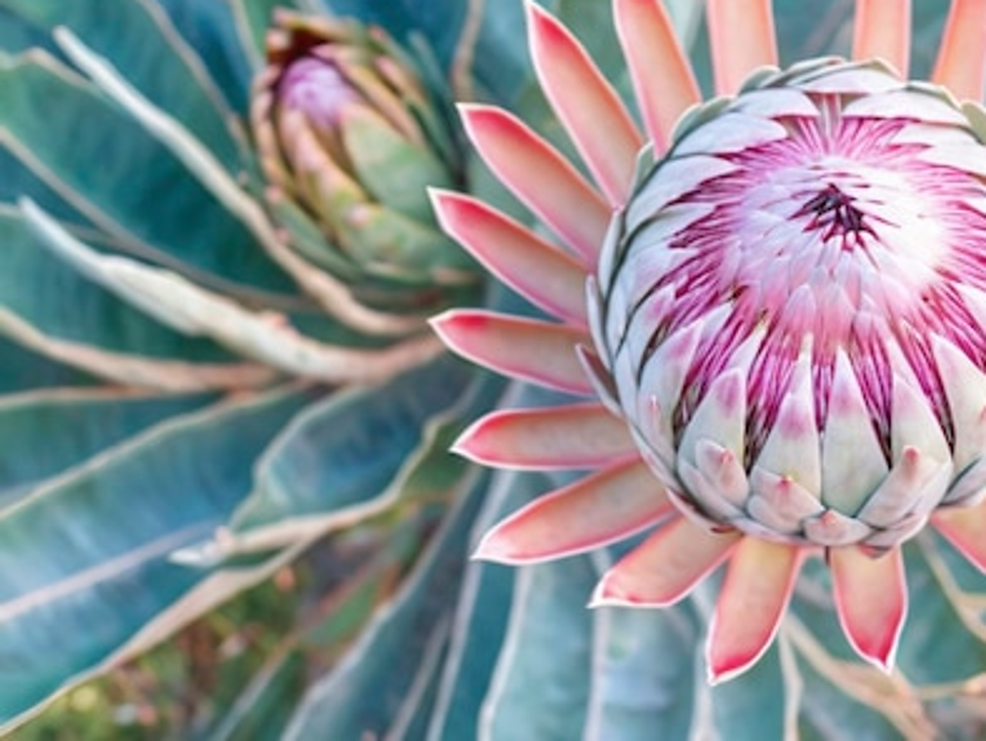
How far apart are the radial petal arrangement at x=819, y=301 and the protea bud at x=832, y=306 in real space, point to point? 3 millimeters
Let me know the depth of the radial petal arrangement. 446 millimeters
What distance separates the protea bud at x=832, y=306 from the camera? 447 millimeters
